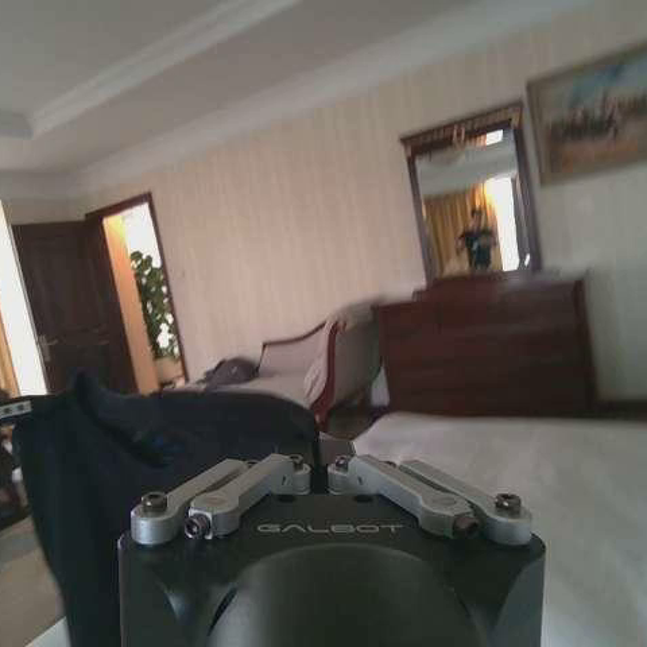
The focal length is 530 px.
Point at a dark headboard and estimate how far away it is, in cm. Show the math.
Position in the image: (488, 344)
Opposite edges: (381, 353), (588, 341)
Apparent span = √((588 - 381)² + (353 - 341)²) = 207 px
Real span ≈ 111.8 cm
Depth = focal length × real span / apparent span = 530 × 111.8 / 207 = 286.3 cm
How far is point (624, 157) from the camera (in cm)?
280.4
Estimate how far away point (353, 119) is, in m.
3.56
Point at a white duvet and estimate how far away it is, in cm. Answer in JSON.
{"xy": [623, 498], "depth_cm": 100.6}
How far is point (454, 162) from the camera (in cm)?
322.3
